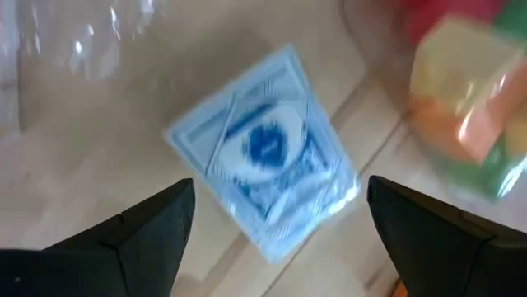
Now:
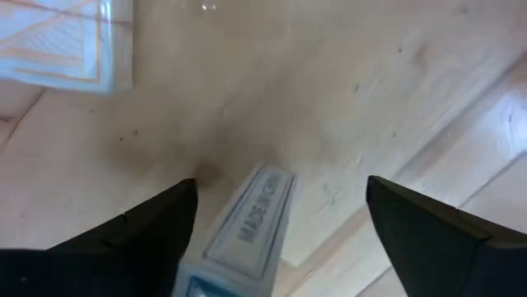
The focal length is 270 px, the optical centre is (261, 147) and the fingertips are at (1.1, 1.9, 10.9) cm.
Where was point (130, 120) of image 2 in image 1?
[20, 165]
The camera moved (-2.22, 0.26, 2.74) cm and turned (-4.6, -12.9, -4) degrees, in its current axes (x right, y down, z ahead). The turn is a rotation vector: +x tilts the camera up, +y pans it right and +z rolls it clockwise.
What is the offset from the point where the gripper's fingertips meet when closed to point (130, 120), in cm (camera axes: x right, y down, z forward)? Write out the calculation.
Same point in image 1: (20, 165)
Lens distortion: small, but the point shifts too little to triangulate reliably
Depth by eye ~ 11.0 cm
Right of the camera = (x - centre x) * depth / focal length = (130 - 261) * 11.0 / 270 = -5.3 cm
Down from the camera = (y - centre y) * depth / focal length = (120 - 147) * 11.0 / 270 = -1.1 cm
Offset = (right, down, depth) - fingertips = (-5.3, -1.1, 11.0) - (1.1, 1.9, 10.9) = (-6.4, -3.0, 0.1) cm
Between the fingers? no
